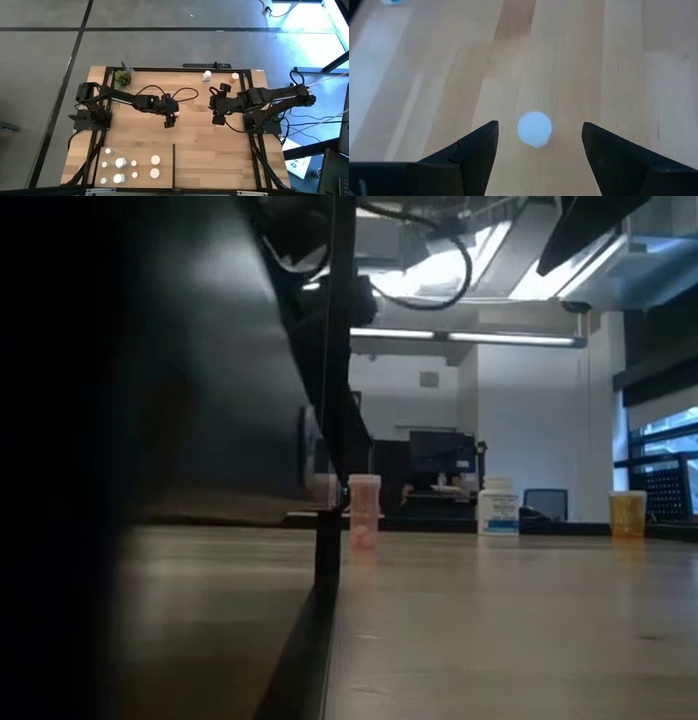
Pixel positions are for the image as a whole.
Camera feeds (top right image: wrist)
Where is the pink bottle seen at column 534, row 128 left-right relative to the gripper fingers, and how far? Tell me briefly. 0.003 m left, more or less.
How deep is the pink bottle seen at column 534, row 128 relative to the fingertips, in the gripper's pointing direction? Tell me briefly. About 0.021 m along the axis.
